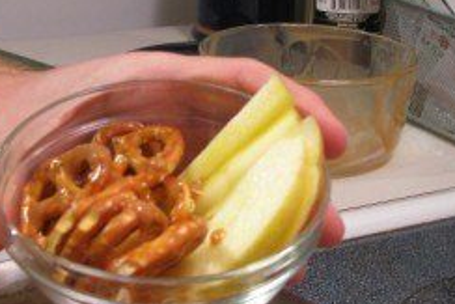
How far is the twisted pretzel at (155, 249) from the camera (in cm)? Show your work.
Opposite edges: (116, 273), (203, 220)
Actual size ≈ 4.7 cm
Size in the image = sqrt((203 - 116)^2 + (273 - 220)^2) = 102 px
Focal length ≈ 940 px
Distance = focal length * actual size / size in the image = 940 * 4.7 / 102 = 43.3 cm
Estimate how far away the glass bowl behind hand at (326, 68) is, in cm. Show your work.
Opposite edges: (199, 51), (411, 51)
Actual size ≈ 21.0 cm
Size in the image = 411 - 199 = 212 px
Distance = focal length * actual size / size in the image = 940 * 21.0 / 212 = 93.1 cm
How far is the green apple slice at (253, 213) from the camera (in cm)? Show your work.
Opposite edges: (304, 135), (186, 273)
Actual size ≈ 8.9 cm
Size in the image = sqrt((304 - 186)^2 + (273 - 135)^2) = 182 px
Distance = focal length * actual size / size in the image = 940 * 8.9 / 182 = 46.0 cm
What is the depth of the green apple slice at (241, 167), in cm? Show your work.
Opposite edges: (198, 207), (295, 111)
Actual size ≈ 7.3 cm
Size in the image = sqrt((295 - 198)^2 + (207 - 111)^2) = 136 px
Distance = focal length * actual size / size in the image = 940 * 7.3 / 136 = 50.5 cm
